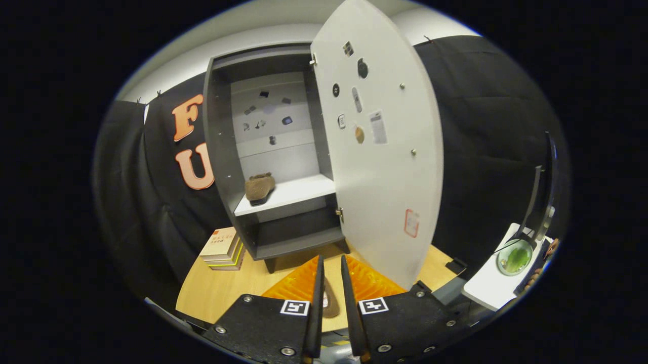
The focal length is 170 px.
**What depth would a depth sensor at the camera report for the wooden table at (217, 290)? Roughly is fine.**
42 cm.

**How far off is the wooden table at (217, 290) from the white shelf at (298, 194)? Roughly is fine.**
58 cm.

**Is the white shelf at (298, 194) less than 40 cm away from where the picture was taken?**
No.

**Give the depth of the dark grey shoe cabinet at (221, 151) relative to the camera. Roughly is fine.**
43 cm.

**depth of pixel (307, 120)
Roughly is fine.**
68 cm.

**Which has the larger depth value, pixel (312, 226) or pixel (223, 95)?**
Pixel (312, 226).

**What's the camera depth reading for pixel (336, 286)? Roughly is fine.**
46 cm.

